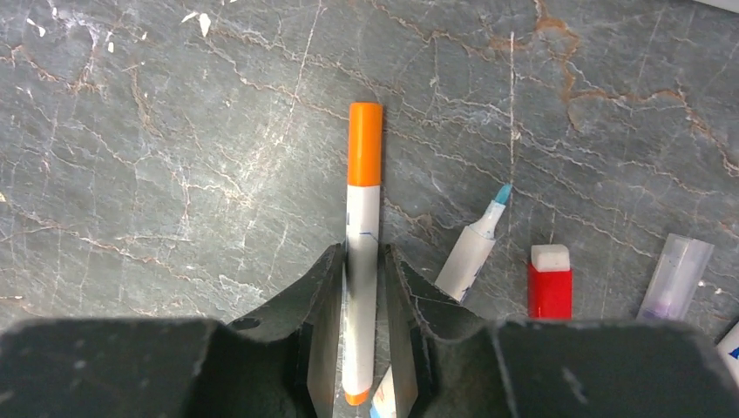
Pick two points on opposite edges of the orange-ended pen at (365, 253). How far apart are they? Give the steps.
Actual size ≈ 1.1 cm
Edges: (347, 253), (377, 254)
Size in pixels = √((377 − 347)² + (254 − 253)²) = 30 px
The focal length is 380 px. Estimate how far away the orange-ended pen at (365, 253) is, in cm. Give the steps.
Depth = focal length × actual size ÷ size in pixels = 380 × 1.1 ÷ 30 = 13.9 cm
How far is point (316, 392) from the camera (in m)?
0.078
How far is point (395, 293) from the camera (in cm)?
11.1
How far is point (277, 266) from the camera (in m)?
0.161
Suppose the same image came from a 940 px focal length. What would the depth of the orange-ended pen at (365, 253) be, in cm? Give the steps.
Depth = focal length × actual size ÷ size in pixels = 940 × 1.1 ÷ 30 = 34.5 cm
